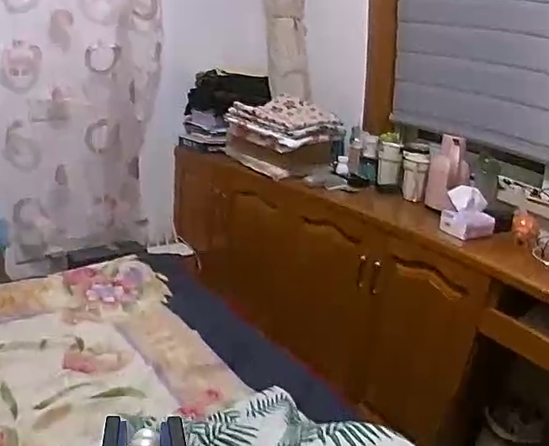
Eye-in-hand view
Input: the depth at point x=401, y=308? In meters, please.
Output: I'd estimate 1.482 meters.
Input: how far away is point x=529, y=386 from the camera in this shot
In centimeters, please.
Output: Approximately 146.7 centimeters.
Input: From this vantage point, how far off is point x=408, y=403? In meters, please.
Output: It's roughly 1.478 meters from the lens.
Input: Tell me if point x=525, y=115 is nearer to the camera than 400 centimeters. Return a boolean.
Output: True
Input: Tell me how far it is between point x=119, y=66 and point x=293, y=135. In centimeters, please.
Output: Looks like 80.5 centimeters.
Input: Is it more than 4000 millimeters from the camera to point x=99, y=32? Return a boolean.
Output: False
